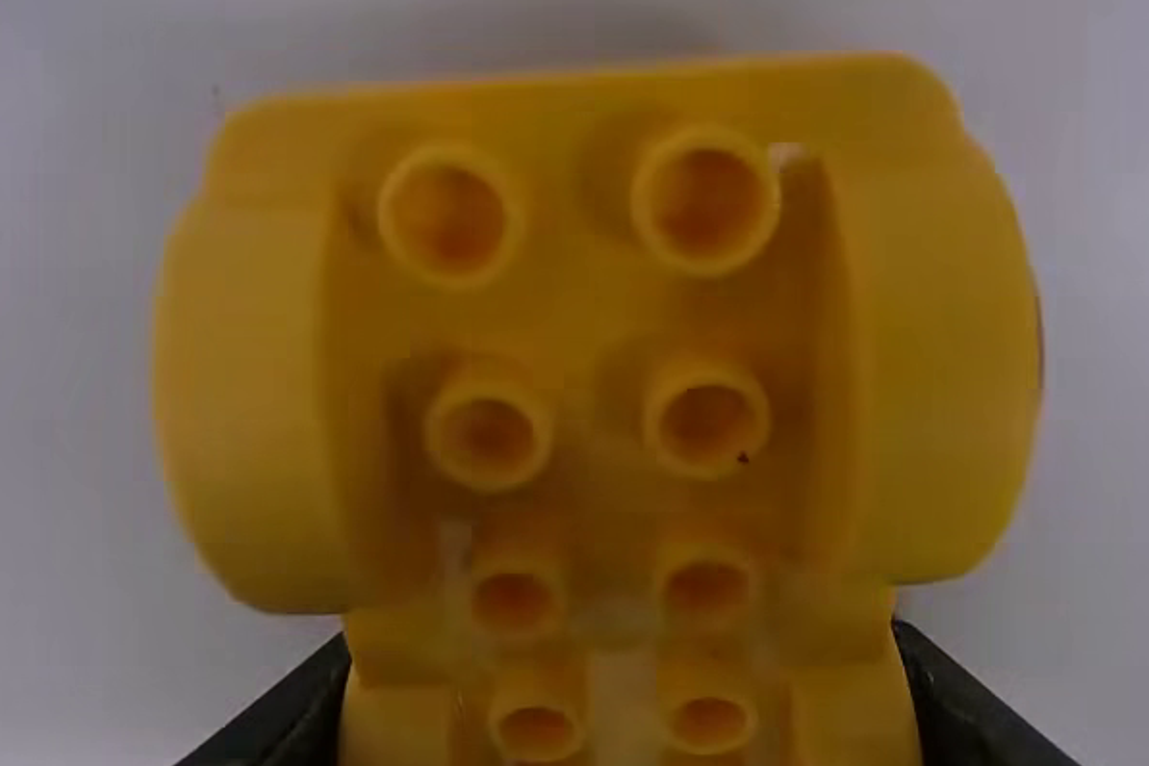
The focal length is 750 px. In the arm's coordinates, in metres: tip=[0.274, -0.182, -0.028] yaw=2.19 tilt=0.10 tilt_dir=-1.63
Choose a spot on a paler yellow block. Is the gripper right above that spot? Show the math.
Paler yellow block: pixel (597, 383)
Where the gripper would land: (615, 668)
Error right in the picture ~ 0.001 m
Error up in the picture ~ 0.046 m
Picture right, in the arm's axes = (cos(yaw), sin(yaw)) = (cos(2.19), sin(2.19)) = (-0.580, 0.814)
Picture up, in the arm's axes = (-sin(yaw), cos(yaw)) = (-0.814, -0.580)
Move = error right * picture right + error up * picture up = 0.001 * (-0.580, 0.814) + 0.046 * (-0.814, -0.580) = (-0.038, -0.026) m
Target = tip + move = (0.274, -0.182) + (-0.038, -0.026) = (0.236, -0.208) m
Distance to move = sqrt((-0.038)**2 + (-0.026)**2) = 0.046 m
Lined up (within 0.02 m)? 0.046 >= 0.02, so no
